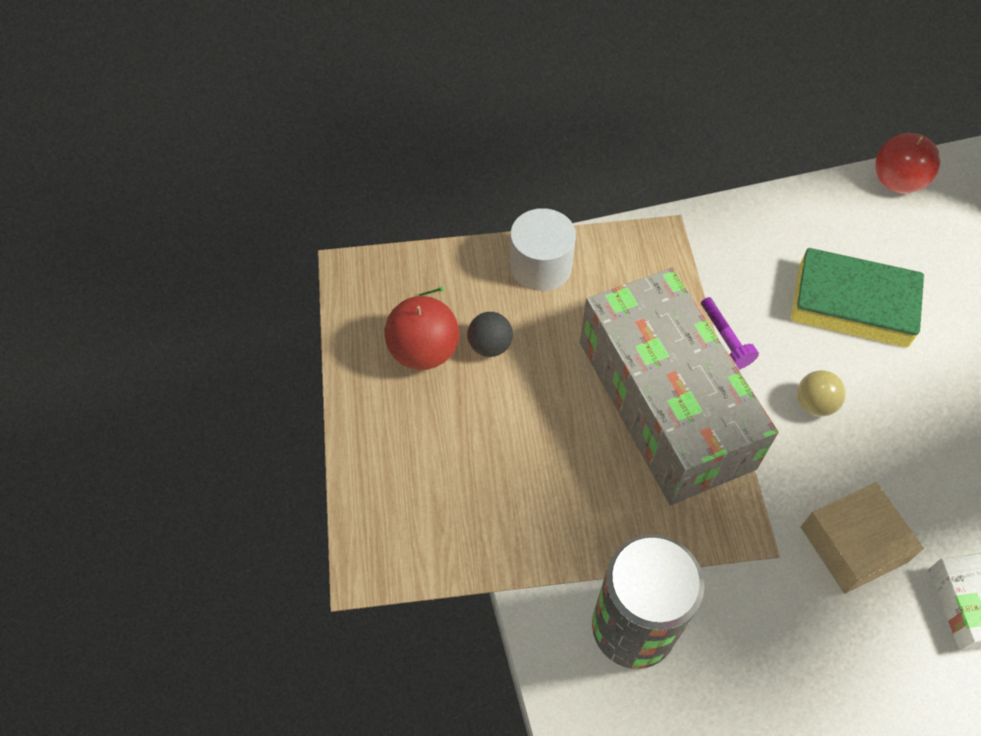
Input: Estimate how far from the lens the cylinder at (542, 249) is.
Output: 86.0 cm
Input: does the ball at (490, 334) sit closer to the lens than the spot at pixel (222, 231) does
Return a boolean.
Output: True
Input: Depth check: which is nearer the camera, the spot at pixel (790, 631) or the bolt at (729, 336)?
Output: The spot at pixel (790, 631)
